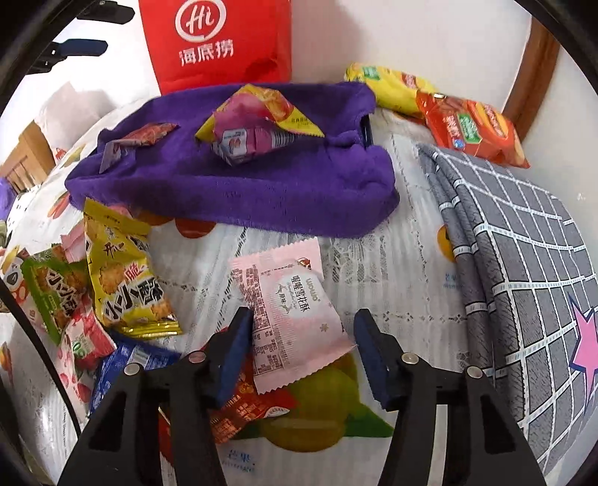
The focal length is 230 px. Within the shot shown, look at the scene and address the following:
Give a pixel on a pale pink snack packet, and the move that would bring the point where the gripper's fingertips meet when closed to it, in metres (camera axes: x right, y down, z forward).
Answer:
[292,299], offset (-0.007, -0.014, -0.011)

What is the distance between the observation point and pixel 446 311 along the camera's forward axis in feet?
0.408

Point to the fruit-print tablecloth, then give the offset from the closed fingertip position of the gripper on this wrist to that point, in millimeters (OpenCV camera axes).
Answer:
(373, 261), offset (44, -32, 14)

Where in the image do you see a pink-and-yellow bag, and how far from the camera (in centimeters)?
(258, 126), 15.4 centimeters

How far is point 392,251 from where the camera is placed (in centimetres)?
14.7

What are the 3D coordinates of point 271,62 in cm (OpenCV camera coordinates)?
(-4.7, -27.5, 24.2)

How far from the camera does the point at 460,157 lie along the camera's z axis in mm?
171

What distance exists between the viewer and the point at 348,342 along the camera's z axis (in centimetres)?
11.3

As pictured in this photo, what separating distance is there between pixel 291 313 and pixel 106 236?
0.351ft

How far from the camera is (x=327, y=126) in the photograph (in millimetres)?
215

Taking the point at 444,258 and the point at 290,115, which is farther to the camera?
the point at 290,115

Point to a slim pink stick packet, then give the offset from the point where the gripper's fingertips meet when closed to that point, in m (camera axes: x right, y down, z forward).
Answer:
[138,138], offset (-0.187, -0.168, 0.055)

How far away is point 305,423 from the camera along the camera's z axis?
9.2 cm

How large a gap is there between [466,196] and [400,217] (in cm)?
5.5

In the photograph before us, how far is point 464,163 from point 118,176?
35.2 cm

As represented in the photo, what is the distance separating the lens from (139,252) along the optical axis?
102mm

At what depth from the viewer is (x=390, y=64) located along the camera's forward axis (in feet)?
0.963

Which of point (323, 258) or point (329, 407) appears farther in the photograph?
point (323, 258)

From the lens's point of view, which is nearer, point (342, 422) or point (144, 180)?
point (342, 422)

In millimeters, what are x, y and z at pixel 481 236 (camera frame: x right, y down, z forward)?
(116, -12, 118)

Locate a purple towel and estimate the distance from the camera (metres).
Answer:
(261,186), 0.126 metres

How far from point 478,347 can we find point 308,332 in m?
0.105

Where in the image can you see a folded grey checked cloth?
(523, 261)
